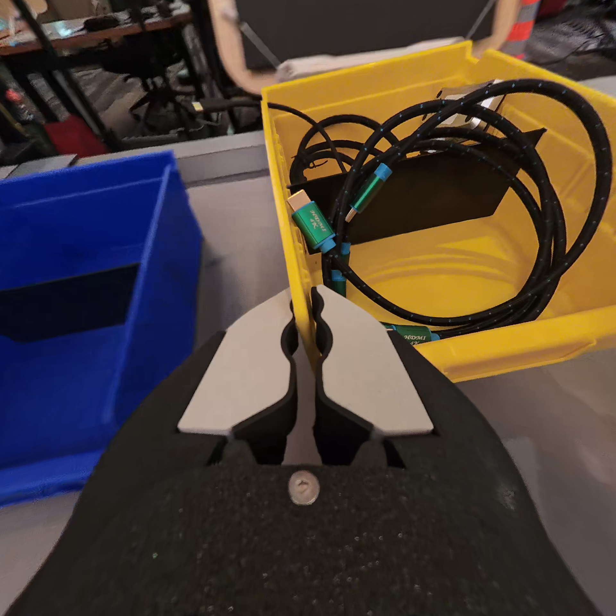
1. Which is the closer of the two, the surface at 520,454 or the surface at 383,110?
surface at 520,454
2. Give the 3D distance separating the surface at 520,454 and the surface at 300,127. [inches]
13.5
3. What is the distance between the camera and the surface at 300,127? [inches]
10.7
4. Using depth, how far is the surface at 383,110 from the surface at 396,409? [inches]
12.7
